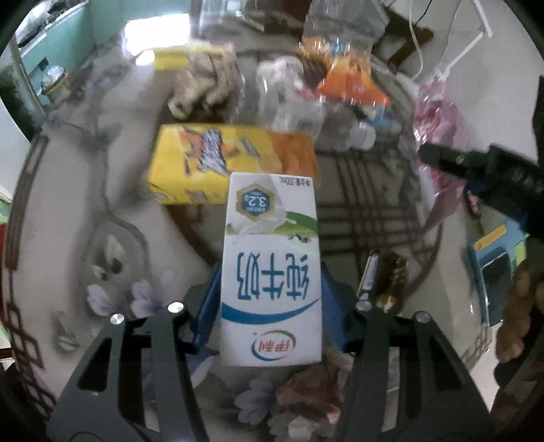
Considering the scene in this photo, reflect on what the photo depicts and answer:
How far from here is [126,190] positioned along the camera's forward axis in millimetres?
157

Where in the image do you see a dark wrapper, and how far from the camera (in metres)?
(384,278), 0.172 metres

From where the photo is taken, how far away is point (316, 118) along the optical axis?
17.8 centimetres

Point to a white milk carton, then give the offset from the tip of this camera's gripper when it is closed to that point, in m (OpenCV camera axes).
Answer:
(270, 272), offset (0.000, -0.006, -0.029)

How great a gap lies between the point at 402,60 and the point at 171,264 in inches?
33.55

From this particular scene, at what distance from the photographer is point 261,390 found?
0.415ft

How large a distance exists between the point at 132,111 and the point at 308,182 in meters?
0.221

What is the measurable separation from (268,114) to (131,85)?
0.708ft

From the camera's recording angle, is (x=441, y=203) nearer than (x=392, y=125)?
Yes

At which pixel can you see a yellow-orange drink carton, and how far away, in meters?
(231, 163), 0.148 meters

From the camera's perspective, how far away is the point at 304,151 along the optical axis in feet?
0.557

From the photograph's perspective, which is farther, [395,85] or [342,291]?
[395,85]

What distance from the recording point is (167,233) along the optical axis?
0.155m

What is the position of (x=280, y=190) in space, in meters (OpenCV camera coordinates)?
(0.005, -0.013, 0.122)

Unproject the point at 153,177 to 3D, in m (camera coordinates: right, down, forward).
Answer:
(-0.084, -0.025, 0.130)

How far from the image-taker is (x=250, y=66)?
26.1cm

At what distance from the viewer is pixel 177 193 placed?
0.145m

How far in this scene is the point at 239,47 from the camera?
0.920ft

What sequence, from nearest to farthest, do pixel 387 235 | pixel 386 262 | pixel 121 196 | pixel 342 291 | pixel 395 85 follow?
1. pixel 342 291
2. pixel 121 196
3. pixel 386 262
4. pixel 387 235
5. pixel 395 85

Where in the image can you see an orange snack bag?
[350, 81]

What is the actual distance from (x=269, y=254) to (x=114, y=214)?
0.145m
